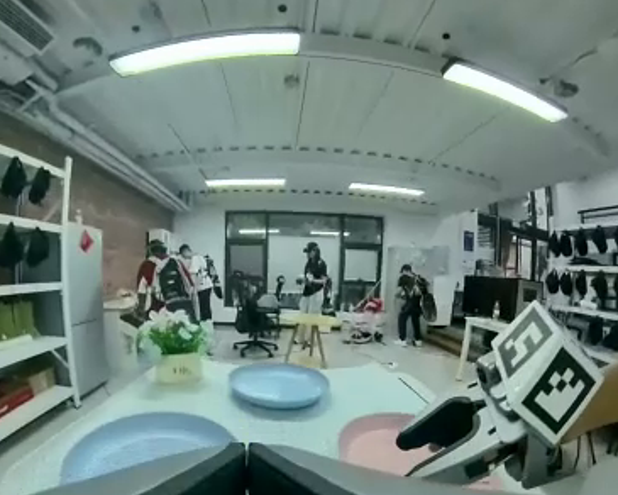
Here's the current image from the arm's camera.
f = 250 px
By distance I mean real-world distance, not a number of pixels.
**Question:** how far apart the spot at (358, 165) and the spot at (143, 221)
**Answer:** around 3.58 m

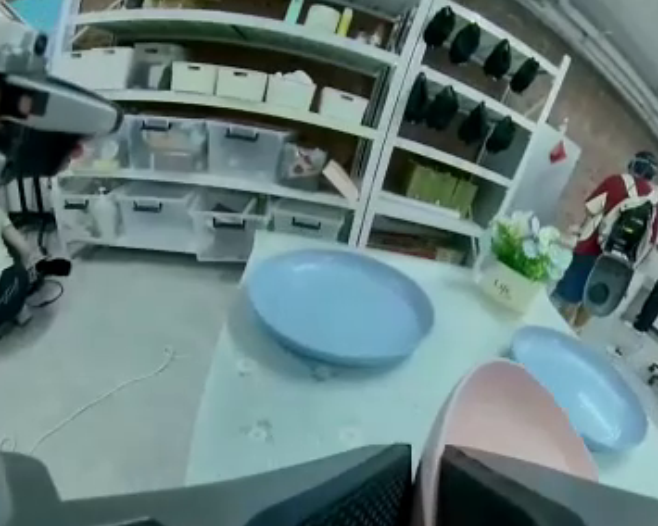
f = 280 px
**Question:** how far apart the spot at (453, 126) and the spot at (653, 336)
**Answer:** around 4.23 m

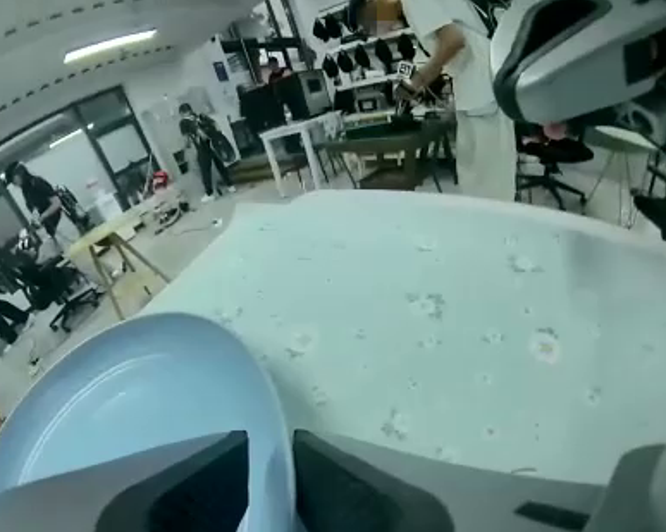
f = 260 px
**Question:** how far apart the spot at (348, 104) and the spot at (487, 233)
**Answer:** around 3.31 m

